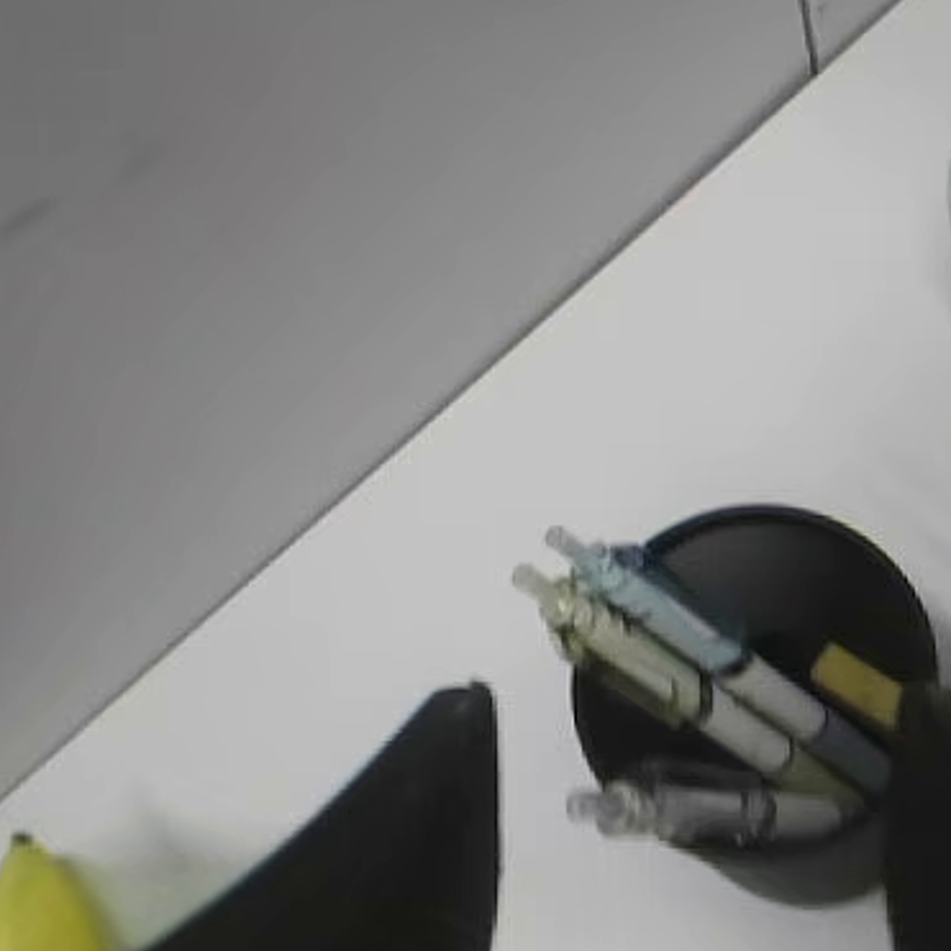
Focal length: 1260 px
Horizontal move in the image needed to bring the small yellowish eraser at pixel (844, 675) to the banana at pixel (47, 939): left.
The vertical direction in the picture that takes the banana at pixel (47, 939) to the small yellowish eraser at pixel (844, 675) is up.
